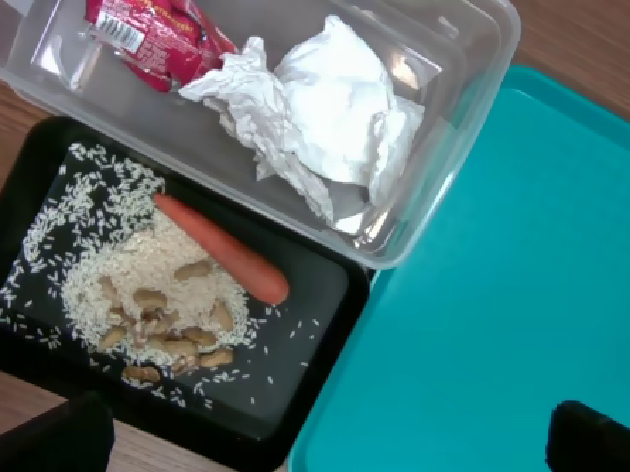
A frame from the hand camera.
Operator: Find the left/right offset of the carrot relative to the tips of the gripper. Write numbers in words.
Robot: eight centimetres left
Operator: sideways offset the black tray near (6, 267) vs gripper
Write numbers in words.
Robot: twenty-five centimetres left
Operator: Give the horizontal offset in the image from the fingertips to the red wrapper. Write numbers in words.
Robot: thirteen centimetres left
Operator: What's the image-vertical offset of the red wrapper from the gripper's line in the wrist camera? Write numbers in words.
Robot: eight centimetres up
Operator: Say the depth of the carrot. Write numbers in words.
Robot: thirty-six centimetres
